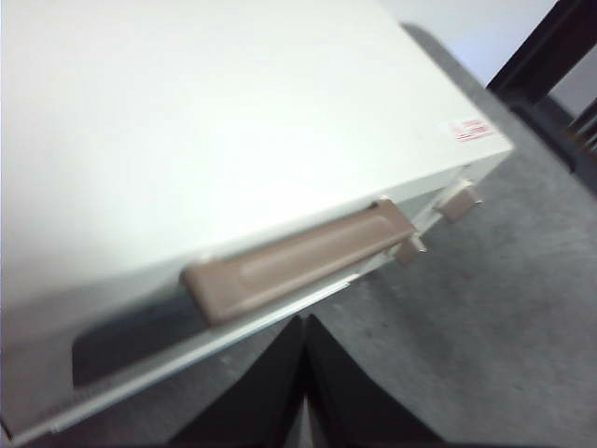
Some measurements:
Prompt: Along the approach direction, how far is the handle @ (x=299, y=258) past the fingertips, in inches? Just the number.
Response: 3.1

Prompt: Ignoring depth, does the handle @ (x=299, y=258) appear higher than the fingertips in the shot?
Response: yes

